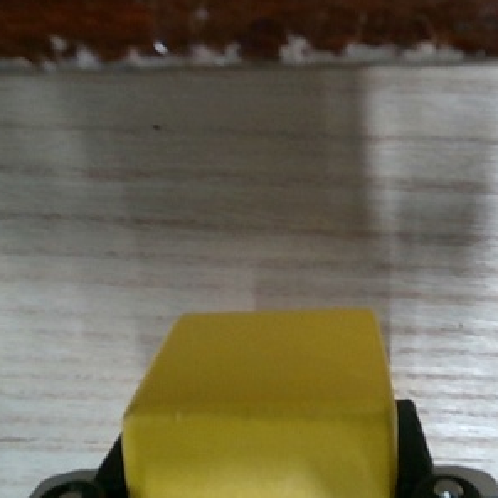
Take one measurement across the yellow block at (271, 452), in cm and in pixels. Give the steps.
True size ≈ 5.0 cm
Edge pixels: (123, 452), (394, 452)
Size in pixels = 394 - 123 = 271 px
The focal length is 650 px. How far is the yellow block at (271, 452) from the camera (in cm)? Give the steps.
Depth = focal length · true size / size in pixels = 650 · 5.0 / 271 = 12.0 cm
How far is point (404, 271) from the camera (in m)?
0.17
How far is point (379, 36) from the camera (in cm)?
7.5
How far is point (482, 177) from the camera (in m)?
0.16
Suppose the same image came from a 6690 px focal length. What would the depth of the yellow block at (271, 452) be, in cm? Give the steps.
Depth = focal length · true size / size in pixels = 6690 · 5.0 / 271 = 123.4 cm
